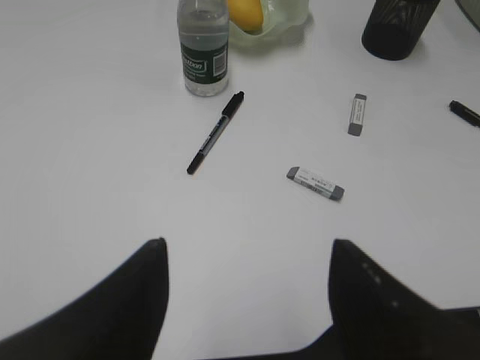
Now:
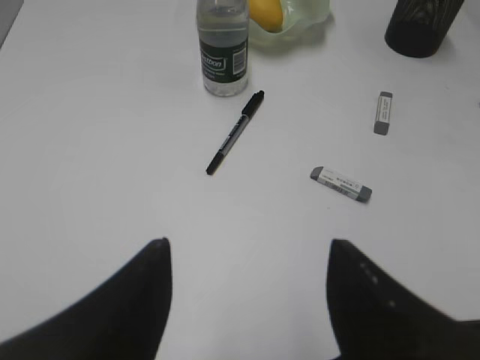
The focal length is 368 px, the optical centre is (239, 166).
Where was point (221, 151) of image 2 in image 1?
[202, 152]
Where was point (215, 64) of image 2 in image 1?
[196, 66]
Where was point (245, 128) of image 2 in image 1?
[225, 129]
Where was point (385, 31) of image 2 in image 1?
[363, 32]
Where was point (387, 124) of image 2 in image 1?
[360, 126]
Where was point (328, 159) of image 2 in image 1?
[303, 160]
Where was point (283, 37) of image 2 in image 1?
[263, 38]
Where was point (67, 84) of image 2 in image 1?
[48, 83]
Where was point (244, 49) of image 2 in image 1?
[224, 52]
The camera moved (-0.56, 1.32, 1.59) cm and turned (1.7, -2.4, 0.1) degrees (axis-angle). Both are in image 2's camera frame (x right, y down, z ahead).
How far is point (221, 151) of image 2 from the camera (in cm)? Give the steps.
Match in image 1: (202, 152)
Lens distortion: small
Without the rotation = (202, 152) rotated by (-1.7, 2.4, -0.1) degrees = (218, 163)
Disparity in y = 163 − 151 = 12 px
Pixels from centre = 163 − 166 = -3 px
Depth = (focal length × move down − pixels from centre × move ahead) / disparity = (368 × 1.32 − (-3) × 1.59) / 12 = (485.76 − (-4.77)) / 12 = 490.53 / 12 = 40.9 cm
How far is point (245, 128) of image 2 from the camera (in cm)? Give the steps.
Match in image 1: (225, 129)
Lens distortion: small
Without the rotation = (225, 129) rotated by (-1.7, 2.4, -0.1) degrees = (240, 140)
Disparity in y = 140 − 128 = 12 px
Pixels from centre = 140 − 166 = -26 px
Depth = (focal length × move down − pixels from centre × move ahead) / disparity = (368 × 1.32 − (-26) × 1.59) / 12 = (485.76 − (-41.34)) / 12 = 527.1 / 12 = 43.9 cm
